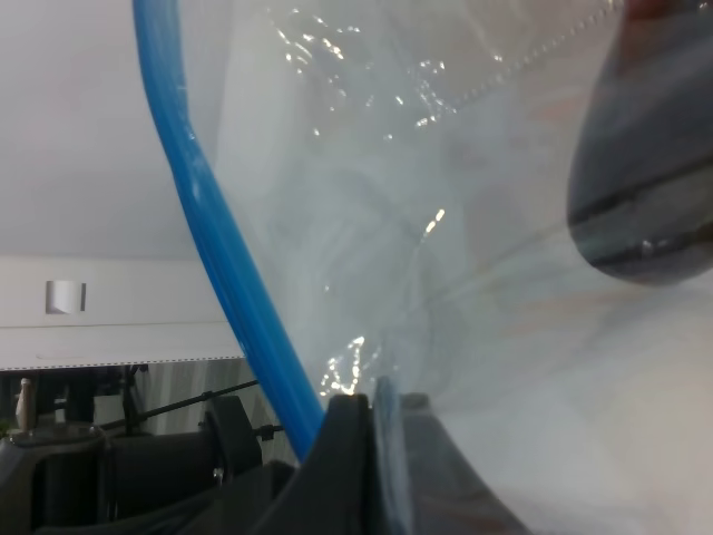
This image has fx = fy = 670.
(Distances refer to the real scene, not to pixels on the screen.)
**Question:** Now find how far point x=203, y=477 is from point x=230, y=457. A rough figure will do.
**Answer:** 3 cm

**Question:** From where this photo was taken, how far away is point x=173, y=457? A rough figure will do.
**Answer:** 59 cm

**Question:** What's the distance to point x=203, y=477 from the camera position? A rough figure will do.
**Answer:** 60 cm

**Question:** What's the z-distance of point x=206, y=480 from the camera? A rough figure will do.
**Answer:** 60 cm

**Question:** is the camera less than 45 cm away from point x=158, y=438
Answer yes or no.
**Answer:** no

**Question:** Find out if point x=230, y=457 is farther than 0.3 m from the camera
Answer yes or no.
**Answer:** yes

